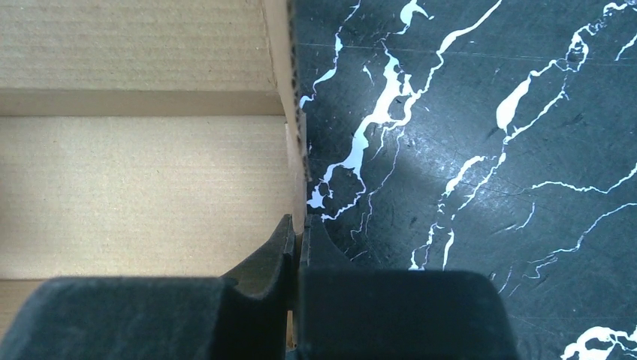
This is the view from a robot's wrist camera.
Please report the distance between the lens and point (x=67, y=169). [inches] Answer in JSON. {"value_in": 6.6}
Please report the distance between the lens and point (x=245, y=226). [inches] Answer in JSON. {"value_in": 6.7}
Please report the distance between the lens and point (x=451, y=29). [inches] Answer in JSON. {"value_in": 6.4}
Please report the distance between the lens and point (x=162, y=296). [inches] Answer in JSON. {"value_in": 1.2}
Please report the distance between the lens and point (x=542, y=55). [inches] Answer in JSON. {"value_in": 6.1}
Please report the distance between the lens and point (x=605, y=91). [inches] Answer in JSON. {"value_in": 6.0}
